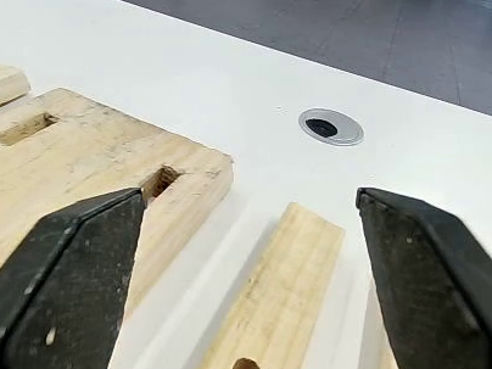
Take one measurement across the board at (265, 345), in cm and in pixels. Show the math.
True size: about 3.5 cm
Endpoints: (223, 321), (300, 365)
Size in the image = sqrt((300 - 223)^2 + (365 - 321)^2) = 89 px
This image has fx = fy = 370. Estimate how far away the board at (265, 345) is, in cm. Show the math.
Depth = focal length * true size / size in the image = 370 * 3.5 / 89 = 14.6 cm
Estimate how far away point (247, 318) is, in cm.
15.7
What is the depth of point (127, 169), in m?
0.206
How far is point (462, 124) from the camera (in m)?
0.374
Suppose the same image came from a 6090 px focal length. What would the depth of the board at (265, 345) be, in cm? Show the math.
Depth = focal length * true size / size in the image = 6090 * 3.5 / 89 = 239.5 cm
